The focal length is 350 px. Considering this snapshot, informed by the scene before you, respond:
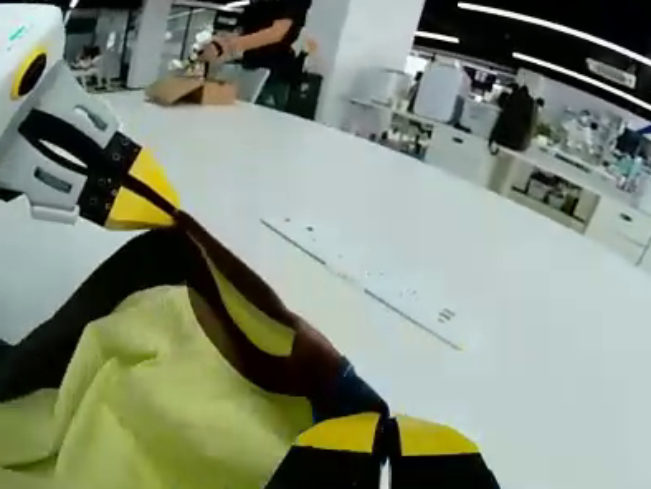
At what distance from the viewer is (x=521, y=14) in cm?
344.8

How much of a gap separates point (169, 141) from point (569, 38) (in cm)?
570.4

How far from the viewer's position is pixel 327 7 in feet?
7.98

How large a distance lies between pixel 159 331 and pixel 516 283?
0.41 metres

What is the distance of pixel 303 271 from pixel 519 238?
0.42 meters

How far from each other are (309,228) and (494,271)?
25.2 centimetres

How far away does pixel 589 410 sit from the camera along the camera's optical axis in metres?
0.22

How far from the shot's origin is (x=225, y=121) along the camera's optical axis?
0.96 metres

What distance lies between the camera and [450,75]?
2030 mm

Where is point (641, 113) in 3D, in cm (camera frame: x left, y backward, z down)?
(-513.3, -371.6, -228.2)

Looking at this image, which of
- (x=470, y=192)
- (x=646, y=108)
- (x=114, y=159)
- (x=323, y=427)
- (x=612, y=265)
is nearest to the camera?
(x=323, y=427)

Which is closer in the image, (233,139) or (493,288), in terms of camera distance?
(493,288)

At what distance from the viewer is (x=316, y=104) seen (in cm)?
269.7

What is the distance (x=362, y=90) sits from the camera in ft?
8.73

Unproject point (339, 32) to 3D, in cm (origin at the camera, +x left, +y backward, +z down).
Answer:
(-5.4, -242.6, -169.1)

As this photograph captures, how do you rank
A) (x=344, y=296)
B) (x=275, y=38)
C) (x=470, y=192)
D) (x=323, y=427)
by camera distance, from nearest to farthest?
(x=323, y=427) → (x=344, y=296) → (x=470, y=192) → (x=275, y=38)

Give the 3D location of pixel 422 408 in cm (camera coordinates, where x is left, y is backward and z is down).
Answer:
(-6.6, -22.4, 11.8)

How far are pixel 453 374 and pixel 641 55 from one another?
5.09 meters

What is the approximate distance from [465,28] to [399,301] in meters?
6.41

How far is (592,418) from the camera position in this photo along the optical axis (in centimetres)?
21.1

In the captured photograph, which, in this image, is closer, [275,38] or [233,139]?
[233,139]

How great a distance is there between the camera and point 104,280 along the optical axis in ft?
0.62

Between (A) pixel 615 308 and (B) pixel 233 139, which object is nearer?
(A) pixel 615 308
